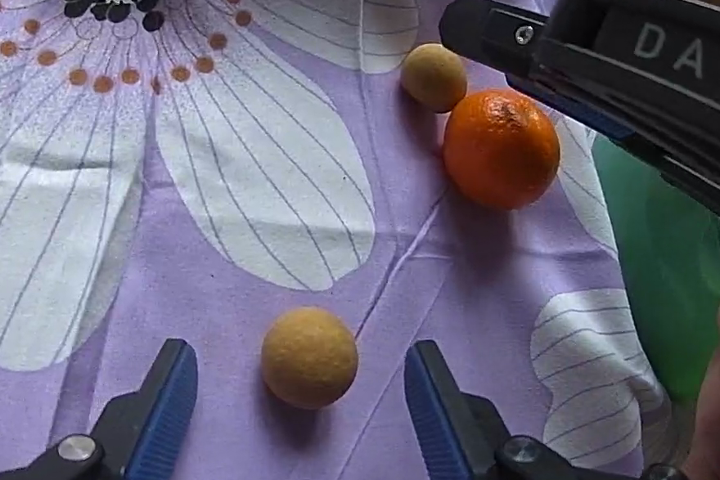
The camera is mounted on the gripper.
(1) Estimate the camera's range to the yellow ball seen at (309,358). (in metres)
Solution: 0.12
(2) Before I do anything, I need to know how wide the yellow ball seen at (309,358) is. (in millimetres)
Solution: 25
